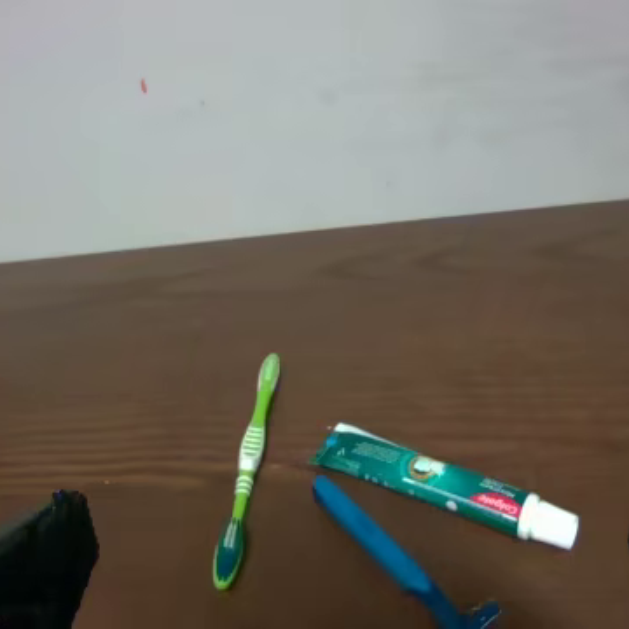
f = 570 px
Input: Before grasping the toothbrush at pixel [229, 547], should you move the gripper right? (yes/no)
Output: No
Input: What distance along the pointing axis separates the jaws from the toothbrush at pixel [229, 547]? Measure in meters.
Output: Still 0.126 m.
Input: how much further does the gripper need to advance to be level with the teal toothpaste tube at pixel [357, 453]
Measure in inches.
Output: Approx. 7.0 in.
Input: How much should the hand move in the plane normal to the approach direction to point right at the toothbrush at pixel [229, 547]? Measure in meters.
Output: Move 0.057 m left and 0.150 m down.
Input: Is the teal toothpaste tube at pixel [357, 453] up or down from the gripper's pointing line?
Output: It's down.
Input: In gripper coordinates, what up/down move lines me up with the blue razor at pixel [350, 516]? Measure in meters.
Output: Go 0.139 m down.
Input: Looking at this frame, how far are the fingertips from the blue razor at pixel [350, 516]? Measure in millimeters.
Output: It's 194 mm.
